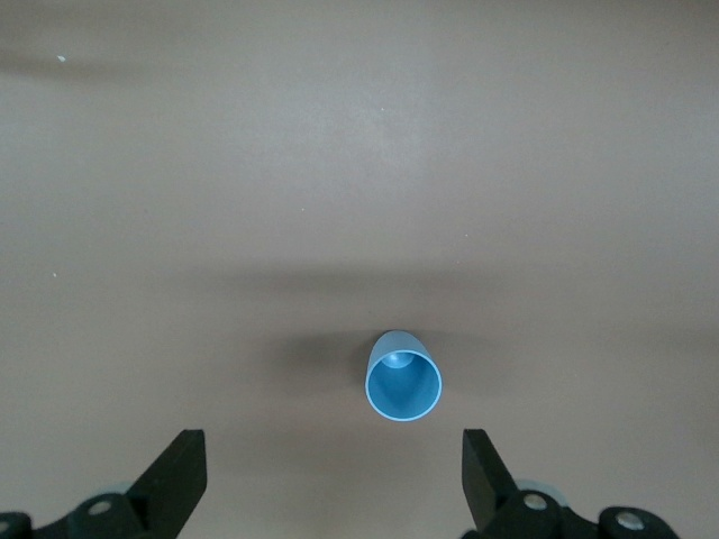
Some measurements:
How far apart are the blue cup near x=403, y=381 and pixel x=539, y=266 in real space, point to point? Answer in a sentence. They're about 217 mm apart.
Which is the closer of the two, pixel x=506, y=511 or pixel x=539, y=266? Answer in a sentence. Pixel x=506, y=511 is nearer the lens.
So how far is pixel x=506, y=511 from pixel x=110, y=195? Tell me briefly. Around 539 mm, point to point.
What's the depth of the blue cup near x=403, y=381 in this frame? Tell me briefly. Roughly 532 mm.
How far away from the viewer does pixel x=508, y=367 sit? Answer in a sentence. Pixel x=508, y=367 sits about 558 mm away.
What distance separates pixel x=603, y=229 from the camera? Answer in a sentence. The camera is 521 mm from pixel x=603, y=229.
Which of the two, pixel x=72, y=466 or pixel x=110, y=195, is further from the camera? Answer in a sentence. The more distant is pixel x=72, y=466.
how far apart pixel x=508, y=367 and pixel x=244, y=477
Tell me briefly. Straight line: 382 mm.
